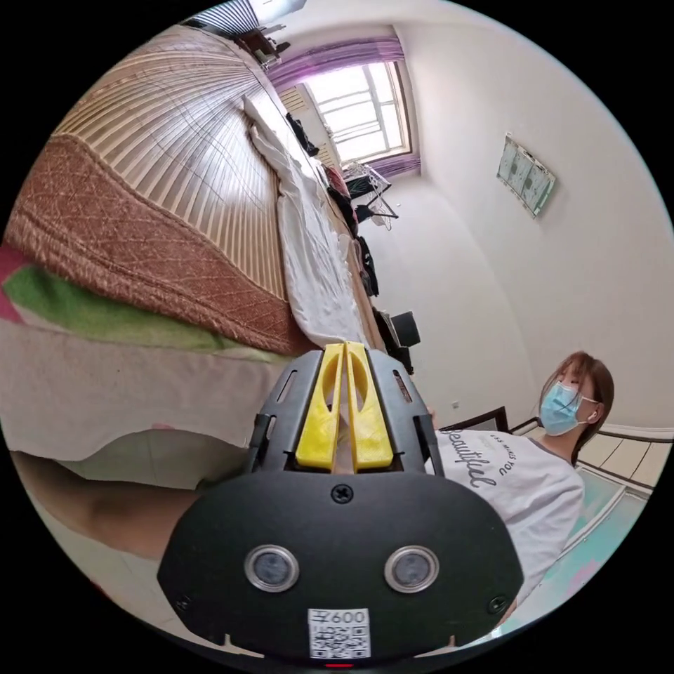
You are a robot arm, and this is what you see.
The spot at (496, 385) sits 284.8 cm from the camera.
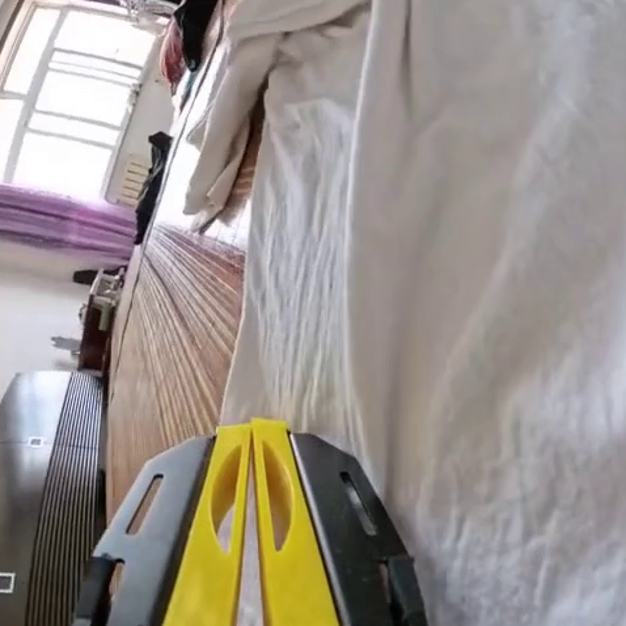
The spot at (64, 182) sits 383.2 cm from the camera.
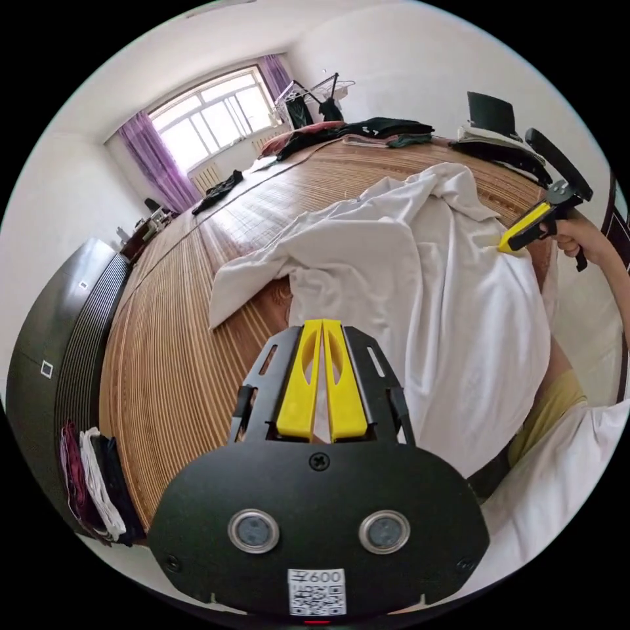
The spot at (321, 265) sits 36.4 cm from the camera.
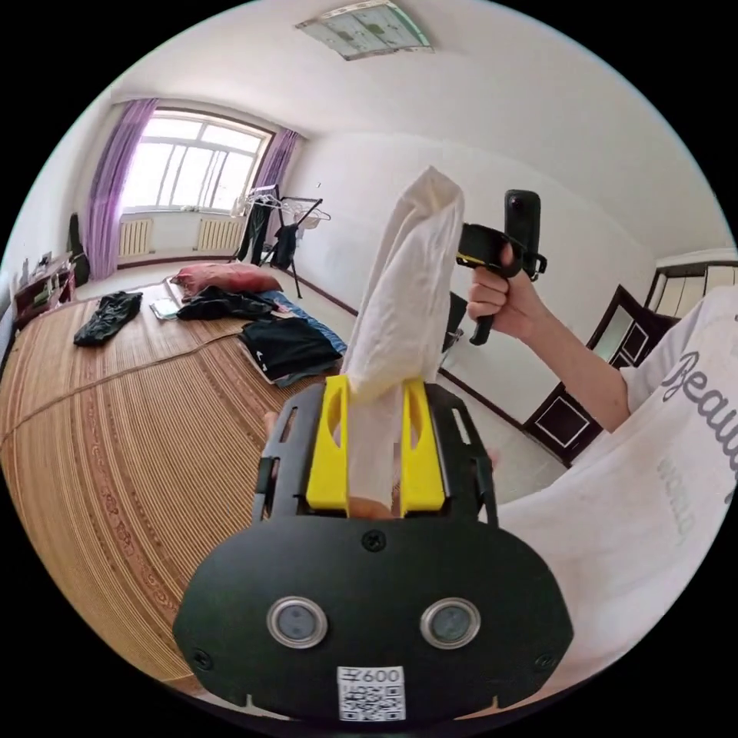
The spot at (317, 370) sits 90.3 cm from the camera.
